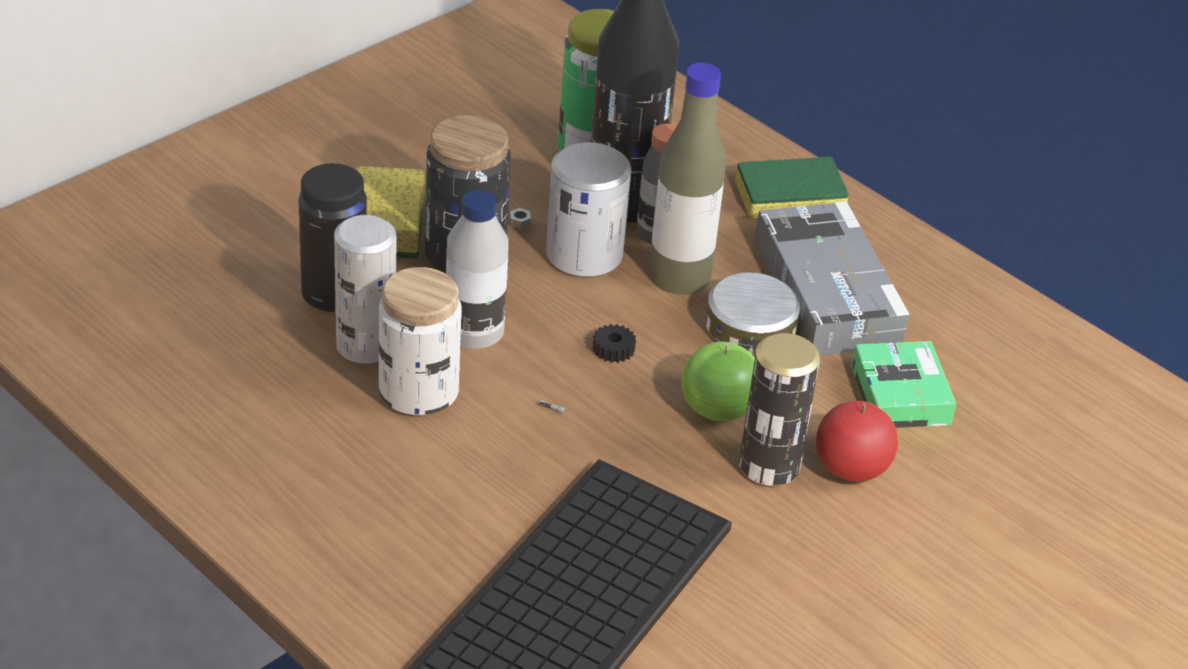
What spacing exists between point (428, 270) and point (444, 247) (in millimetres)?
161

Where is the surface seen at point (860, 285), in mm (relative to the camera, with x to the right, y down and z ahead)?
(247, -45, 1958)

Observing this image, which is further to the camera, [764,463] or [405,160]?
[405,160]

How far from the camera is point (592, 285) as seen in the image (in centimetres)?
199.5

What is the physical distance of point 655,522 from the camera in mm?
1739

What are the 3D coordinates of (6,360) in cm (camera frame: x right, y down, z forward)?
(-51.9, 2.3, 186.2)

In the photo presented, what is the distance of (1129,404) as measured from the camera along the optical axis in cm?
191.6

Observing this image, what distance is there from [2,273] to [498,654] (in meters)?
0.653

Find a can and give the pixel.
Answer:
(361,283)

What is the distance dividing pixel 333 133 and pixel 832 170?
509 mm

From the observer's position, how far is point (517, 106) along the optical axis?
221.3 cm

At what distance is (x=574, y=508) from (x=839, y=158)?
2082mm

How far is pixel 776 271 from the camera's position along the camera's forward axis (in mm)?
2006

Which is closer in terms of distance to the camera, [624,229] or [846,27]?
[624,229]

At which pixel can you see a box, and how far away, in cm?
(905,383), 187.7 cm

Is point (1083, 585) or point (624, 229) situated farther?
point (624, 229)

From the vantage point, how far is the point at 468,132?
1.932 meters

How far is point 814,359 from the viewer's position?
172.9 centimetres

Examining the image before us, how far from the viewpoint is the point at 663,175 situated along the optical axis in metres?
1.924
